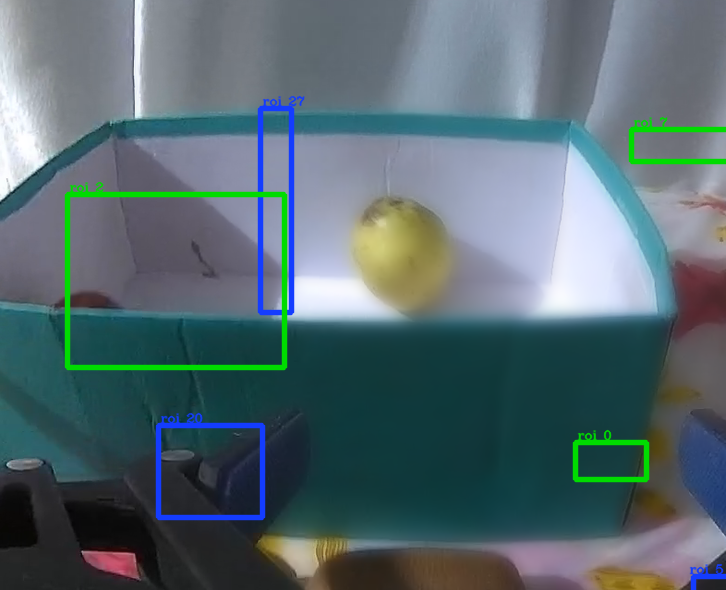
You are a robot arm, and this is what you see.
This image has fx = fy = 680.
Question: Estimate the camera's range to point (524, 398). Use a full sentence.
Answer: The z-distance from the camera to point (524, 398) is 21.1 centimeters.

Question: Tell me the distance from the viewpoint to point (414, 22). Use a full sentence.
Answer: The camera is separated from point (414, 22) by 46.2 centimeters.

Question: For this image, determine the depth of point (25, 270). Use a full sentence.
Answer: The estimated depth of point (25, 270) from the camera is 31.7 centimeters.

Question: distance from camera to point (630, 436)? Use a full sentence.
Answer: From the lens, point (630, 436) is about 21.8 centimeters away.

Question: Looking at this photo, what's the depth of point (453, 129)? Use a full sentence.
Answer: The camera's distance to point (453, 129) comes out to 37.2 centimeters.

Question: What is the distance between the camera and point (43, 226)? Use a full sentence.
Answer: By my estimate, point (43, 226) is 33.3 centimeters from the camera.

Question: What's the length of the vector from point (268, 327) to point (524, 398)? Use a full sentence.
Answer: The estimated distance from point (524, 398) to point (268, 327) is 8.2 centimeters.

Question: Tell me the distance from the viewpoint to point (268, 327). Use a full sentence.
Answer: Relative to the camera, point (268, 327) sits at a depth of 20.4 centimeters.

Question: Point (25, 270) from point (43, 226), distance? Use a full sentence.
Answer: The straight-line distance between point (25, 270) and point (43, 226) is 2.8 centimeters.

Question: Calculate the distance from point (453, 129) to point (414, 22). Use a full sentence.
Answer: distance from point (453, 129) to point (414, 22) is roughly 13.7 centimeters

